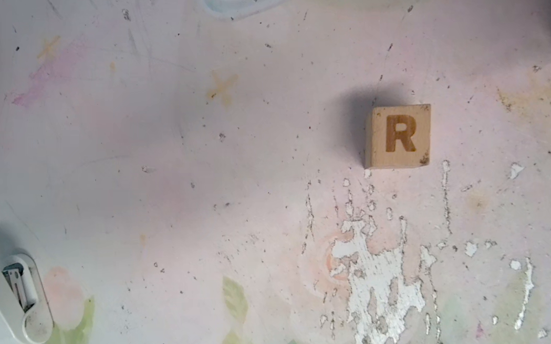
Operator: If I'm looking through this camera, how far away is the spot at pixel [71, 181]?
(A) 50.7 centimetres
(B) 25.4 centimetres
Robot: B
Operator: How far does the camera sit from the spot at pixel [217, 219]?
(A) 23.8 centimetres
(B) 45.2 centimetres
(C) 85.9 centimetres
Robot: A
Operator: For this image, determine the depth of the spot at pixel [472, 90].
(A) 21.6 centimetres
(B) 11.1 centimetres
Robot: A
